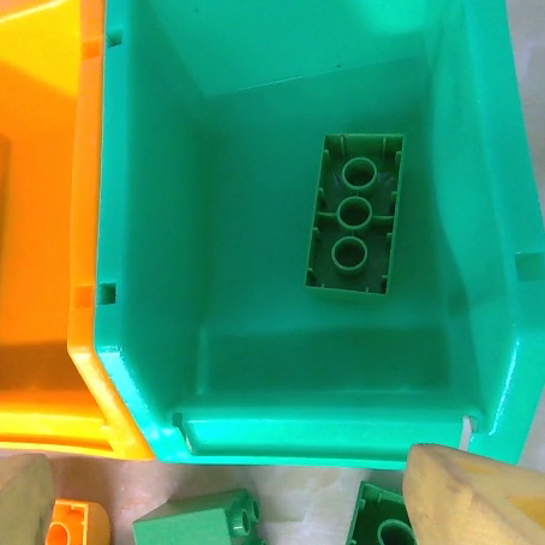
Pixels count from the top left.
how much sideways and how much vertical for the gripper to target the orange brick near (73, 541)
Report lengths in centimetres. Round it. 6cm left; 11cm down
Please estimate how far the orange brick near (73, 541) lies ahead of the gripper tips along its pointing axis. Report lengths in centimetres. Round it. 6cm
